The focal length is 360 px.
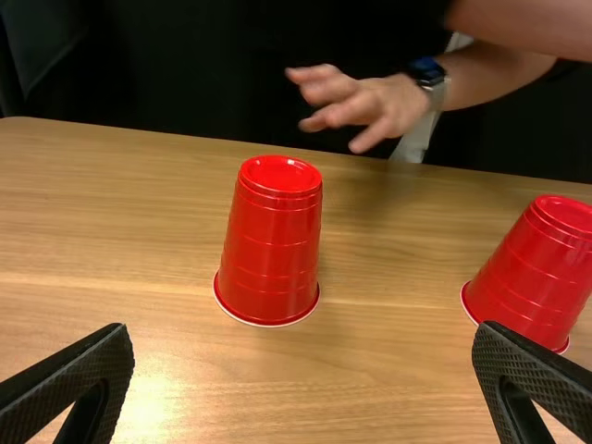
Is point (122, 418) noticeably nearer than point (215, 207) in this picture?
Yes

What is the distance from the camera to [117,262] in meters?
0.323

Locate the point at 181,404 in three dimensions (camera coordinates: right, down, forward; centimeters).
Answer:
(-7.4, 11.6, 22.6)

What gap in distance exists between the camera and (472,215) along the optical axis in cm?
50.8

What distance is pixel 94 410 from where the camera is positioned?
0.067 meters

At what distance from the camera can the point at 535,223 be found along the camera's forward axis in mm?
301

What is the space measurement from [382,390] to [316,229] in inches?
4.91

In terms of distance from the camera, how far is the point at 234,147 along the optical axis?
58.0 cm

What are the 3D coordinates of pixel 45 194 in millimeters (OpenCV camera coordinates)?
(-278, -28, 394)

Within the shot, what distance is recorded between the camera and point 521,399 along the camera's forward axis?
0.066m

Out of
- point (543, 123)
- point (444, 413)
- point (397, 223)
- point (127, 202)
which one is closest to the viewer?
point (444, 413)

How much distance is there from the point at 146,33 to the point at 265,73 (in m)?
0.205

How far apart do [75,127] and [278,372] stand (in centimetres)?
51.1

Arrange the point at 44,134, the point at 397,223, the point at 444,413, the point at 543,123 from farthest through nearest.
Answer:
the point at 543,123
the point at 44,134
the point at 397,223
the point at 444,413

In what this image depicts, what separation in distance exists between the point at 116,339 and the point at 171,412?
0.585ft

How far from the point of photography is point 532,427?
63 millimetres

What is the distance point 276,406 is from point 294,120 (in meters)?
0.528

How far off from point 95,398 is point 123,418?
0.597 feet

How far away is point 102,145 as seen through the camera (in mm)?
512

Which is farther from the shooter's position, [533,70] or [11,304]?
[533,70]

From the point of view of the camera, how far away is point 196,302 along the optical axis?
0.298 meters

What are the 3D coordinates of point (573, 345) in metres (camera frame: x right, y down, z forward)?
(0.247, 0.113, 0.322)

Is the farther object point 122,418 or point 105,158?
point 105,158
